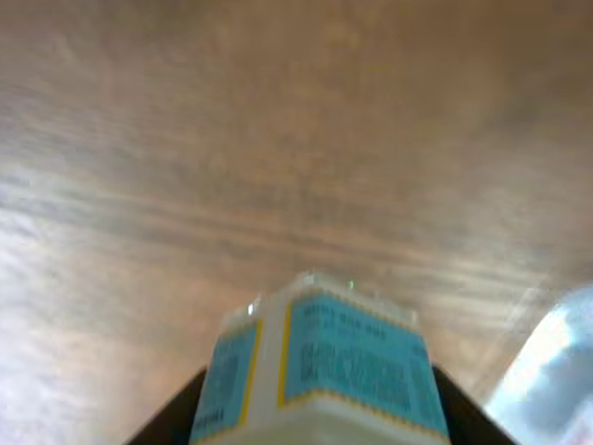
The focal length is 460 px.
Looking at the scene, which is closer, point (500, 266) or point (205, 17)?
point (205, 17)

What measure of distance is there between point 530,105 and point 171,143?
0.119 meters

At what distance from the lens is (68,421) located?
237 millimetres

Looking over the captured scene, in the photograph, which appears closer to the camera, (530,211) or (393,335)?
(393,335)

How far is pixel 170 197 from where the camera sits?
0.169m

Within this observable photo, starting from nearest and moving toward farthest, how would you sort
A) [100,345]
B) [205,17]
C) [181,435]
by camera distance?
[181,435], [205,17], [100,345]

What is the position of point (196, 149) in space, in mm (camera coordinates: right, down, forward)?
(-34, -25, 159)

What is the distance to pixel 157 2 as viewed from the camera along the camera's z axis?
5.42 inches

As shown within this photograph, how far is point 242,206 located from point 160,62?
2.15 inches

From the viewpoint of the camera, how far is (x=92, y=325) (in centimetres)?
20.3

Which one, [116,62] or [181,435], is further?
[116,62]

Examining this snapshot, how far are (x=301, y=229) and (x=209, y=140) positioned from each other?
0.046m

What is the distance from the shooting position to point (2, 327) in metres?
0.206

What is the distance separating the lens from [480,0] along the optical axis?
130 mm

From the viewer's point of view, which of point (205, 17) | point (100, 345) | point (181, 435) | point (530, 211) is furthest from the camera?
point (100, 345)

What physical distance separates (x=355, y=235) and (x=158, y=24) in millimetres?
95

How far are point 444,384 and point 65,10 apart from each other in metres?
0.145

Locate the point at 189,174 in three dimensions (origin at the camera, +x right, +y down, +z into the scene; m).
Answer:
(-0.037, -0.017, 0.164)

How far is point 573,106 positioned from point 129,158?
0.491ft

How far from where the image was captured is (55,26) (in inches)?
5.61

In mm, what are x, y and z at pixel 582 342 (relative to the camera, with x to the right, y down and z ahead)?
(124, 52, 189)

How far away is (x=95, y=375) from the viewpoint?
21.8 centimetres

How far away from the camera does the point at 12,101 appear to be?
0.155 meters
